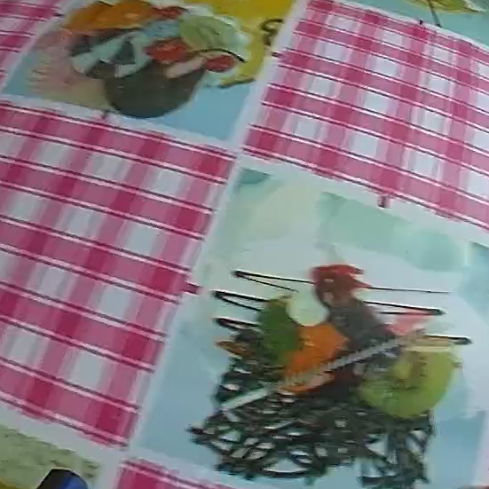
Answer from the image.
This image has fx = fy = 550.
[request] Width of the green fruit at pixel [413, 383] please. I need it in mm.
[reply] 22 mm
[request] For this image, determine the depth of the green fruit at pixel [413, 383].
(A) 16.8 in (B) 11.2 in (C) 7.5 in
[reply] C
